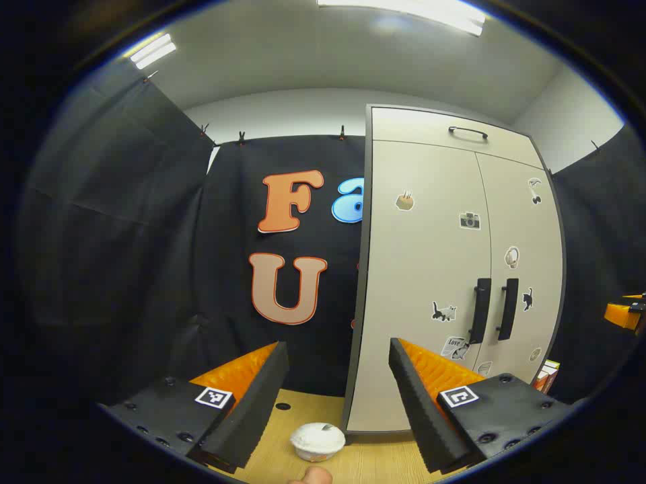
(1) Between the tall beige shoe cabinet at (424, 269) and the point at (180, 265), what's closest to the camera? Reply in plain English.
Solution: The tall beige shoe cabinet at (424, 269) is the nearer one.
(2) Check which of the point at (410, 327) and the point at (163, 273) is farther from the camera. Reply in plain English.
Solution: It's the point at (163, 273).
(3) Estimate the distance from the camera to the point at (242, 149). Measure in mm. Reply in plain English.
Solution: The camera is 1035 mm from the point at (242, 149).
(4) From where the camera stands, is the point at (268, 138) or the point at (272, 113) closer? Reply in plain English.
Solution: That would be the point at (268, 138).
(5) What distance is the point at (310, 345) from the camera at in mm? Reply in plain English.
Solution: 798 mm.
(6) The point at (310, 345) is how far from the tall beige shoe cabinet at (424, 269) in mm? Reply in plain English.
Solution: 656 mm or so.
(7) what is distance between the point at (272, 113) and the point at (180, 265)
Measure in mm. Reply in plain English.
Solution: Roughly 1712 mm in a straight line.
